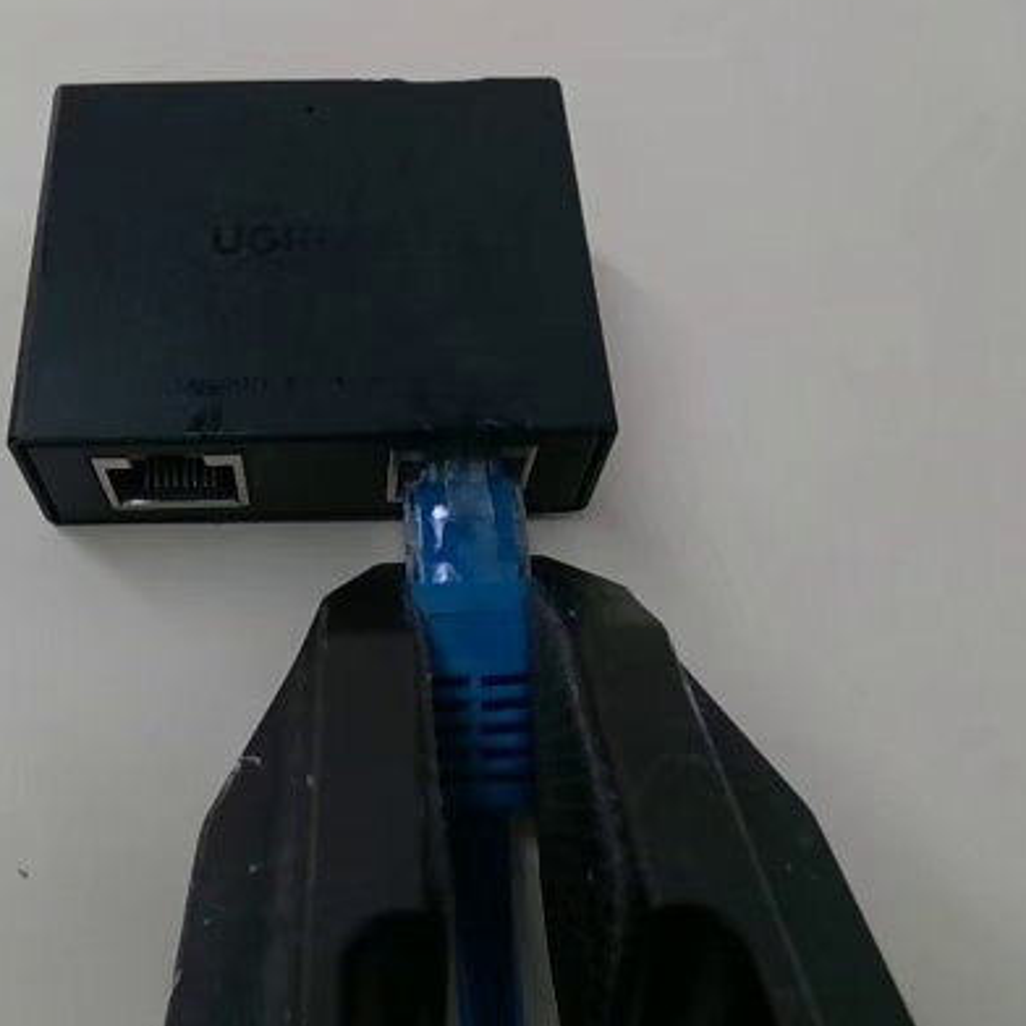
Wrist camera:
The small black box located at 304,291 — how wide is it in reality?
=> 5.4 centimetres
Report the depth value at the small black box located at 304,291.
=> 9.5 centimetres
